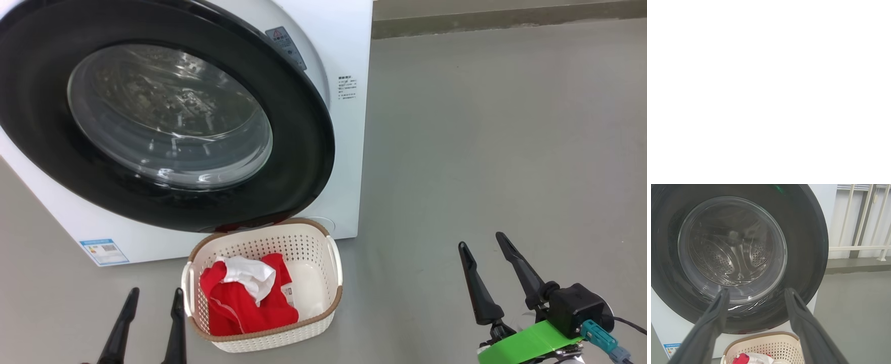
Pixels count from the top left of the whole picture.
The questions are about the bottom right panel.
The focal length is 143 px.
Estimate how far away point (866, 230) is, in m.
1.346
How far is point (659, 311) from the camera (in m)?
0.470
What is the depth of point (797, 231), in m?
0.373
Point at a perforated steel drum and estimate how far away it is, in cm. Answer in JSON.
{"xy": [727, 254], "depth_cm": 46.5}
